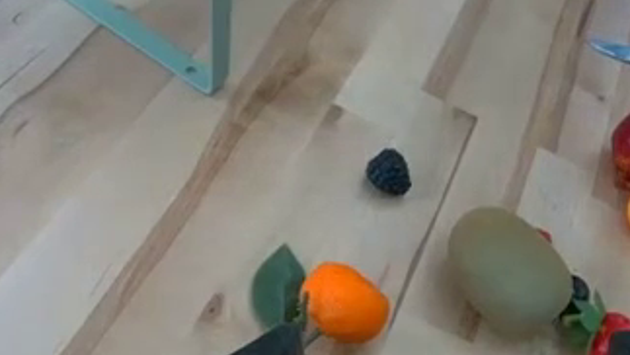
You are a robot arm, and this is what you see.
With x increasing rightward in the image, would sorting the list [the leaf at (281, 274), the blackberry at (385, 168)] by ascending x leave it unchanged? yes
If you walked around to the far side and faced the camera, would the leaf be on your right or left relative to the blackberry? right
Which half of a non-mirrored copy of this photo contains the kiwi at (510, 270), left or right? right
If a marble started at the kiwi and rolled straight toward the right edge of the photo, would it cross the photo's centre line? no
